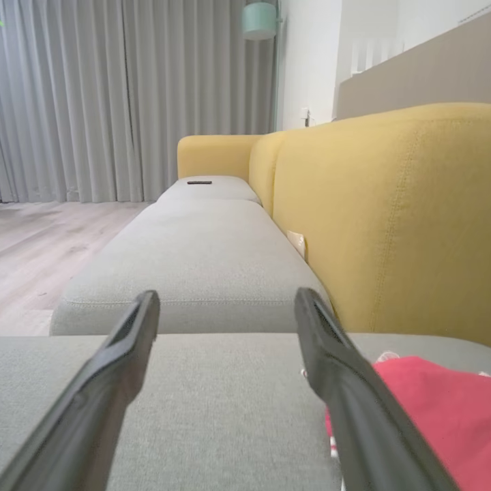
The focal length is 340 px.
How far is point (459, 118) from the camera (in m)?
0.488
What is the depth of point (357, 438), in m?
0.063
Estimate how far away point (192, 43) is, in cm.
322.5
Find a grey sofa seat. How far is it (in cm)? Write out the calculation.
Pixel: (202, 249)
Edge pixels: (84, 267), (306, 264)
Size in the image = sqrt((306 - 84)^2 + (267 - 264)^2) = 222 px
Physical size ≈ 49.9 cm
Distance from the camera = focal length * physical size / size in the image = 340 * 49.9 / 222 = 76.4 cm
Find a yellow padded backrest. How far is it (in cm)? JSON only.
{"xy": [420, 188], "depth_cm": 50.0}
